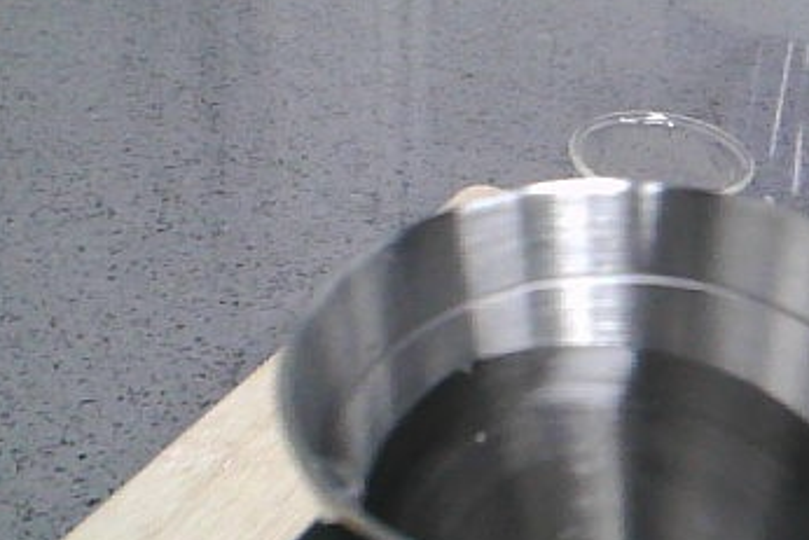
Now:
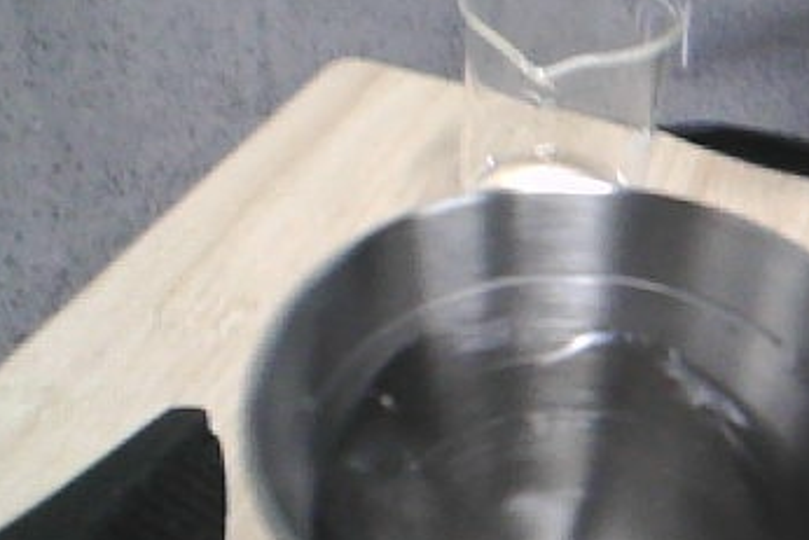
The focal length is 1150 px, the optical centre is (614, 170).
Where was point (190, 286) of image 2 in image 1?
hidden
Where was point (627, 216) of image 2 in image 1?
moved
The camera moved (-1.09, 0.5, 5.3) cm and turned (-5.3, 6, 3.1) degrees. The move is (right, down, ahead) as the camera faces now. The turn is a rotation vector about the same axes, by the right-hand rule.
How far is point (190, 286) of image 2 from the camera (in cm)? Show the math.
In image 1: hidden, so can't triangulate
Depth by eye ≈ 25.3 cm
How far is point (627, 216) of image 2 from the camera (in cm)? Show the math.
In image 1: it moved, so can't triangulate
Depth by eye ≈ 17.1 cm
